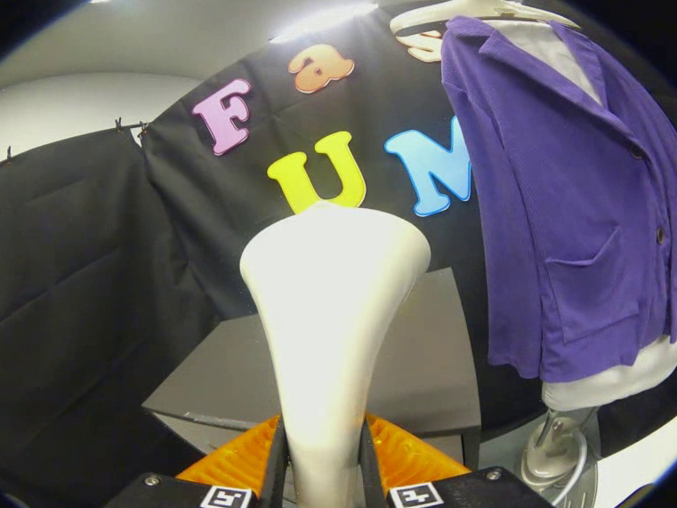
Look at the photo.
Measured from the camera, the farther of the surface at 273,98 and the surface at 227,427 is the surface at 273,98.
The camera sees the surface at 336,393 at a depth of 106 millimetres.
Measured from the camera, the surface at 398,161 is 843 millimetres away.
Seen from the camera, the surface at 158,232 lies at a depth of 971 millimetres.
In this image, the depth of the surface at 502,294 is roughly 369 millimetres.
